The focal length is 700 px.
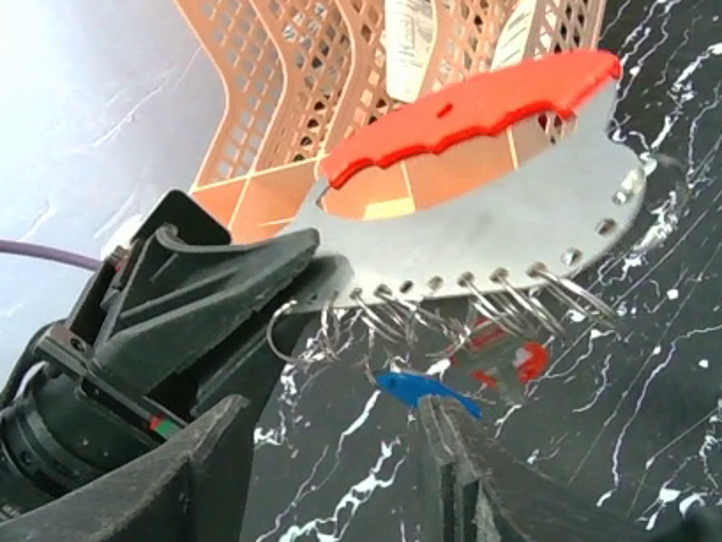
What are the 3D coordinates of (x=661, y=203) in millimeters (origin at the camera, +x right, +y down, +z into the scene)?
(187, -41, 434)

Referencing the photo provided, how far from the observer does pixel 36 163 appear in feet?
2.235

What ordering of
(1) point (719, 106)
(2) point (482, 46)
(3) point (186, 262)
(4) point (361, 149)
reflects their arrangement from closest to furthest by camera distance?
1. (4) point (361, 149)
2. (3) point (186, 262)
3. (1) point (719, 106)
4. (2) point (482, 46)

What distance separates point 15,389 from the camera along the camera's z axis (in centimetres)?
28.3

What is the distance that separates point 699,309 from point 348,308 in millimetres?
263

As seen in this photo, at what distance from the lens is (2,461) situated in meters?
0.267

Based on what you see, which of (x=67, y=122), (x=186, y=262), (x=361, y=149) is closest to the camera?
(x=361, y=149)

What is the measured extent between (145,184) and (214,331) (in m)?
0.565

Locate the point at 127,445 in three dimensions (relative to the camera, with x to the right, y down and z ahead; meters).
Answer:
(-0.091, 0.068, 0.266)

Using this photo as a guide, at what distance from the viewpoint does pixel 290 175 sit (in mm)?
562

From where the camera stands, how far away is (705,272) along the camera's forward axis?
0.393 meters

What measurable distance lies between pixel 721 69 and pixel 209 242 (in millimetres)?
352

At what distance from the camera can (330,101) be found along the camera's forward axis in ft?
2.199

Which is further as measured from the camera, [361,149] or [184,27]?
[184,27]

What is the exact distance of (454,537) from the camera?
0.265 ft

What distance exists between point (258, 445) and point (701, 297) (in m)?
0.338

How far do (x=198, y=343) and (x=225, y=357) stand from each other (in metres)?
0.012

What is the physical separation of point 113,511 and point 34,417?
211mm

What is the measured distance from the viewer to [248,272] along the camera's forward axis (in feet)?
0.767

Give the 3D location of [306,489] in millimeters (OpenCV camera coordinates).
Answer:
(-39, 157, 488)

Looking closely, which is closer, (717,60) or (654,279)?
(654,279)

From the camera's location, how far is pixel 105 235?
735 millimetres
